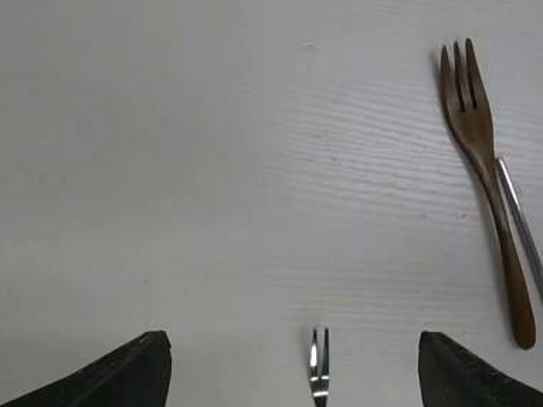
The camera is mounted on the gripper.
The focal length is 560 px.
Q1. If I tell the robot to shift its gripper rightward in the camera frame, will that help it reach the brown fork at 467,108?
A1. yes

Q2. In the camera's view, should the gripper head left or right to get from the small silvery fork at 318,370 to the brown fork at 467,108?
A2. right

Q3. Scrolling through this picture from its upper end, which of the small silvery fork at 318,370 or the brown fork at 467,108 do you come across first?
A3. the brown fork

